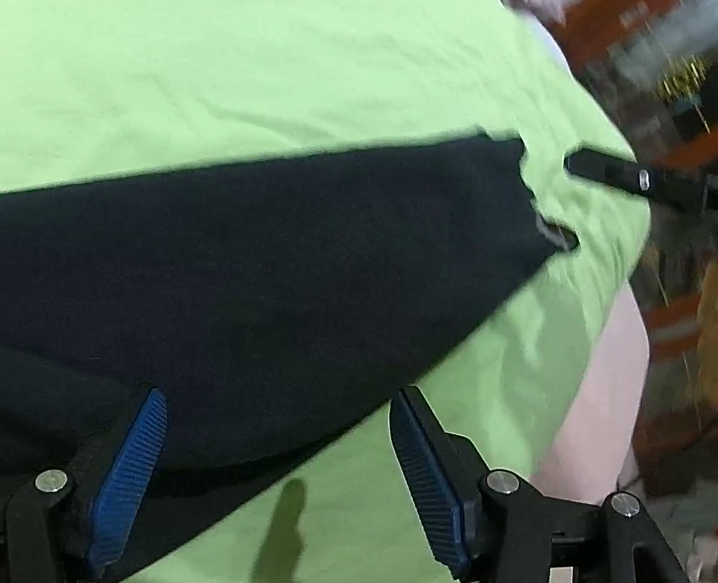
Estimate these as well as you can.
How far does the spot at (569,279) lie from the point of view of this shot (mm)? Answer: 369 mm
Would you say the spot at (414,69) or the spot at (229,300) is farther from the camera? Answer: The spot at (414,69)
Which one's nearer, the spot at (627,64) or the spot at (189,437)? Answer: The spot at (189,437)
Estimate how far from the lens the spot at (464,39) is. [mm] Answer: 407 mm
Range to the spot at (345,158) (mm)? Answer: 234 mm
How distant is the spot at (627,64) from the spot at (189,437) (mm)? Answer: 2447 mm
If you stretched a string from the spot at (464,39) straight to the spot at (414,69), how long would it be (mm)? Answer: 136 mm
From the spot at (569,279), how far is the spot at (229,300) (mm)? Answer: 310 mm
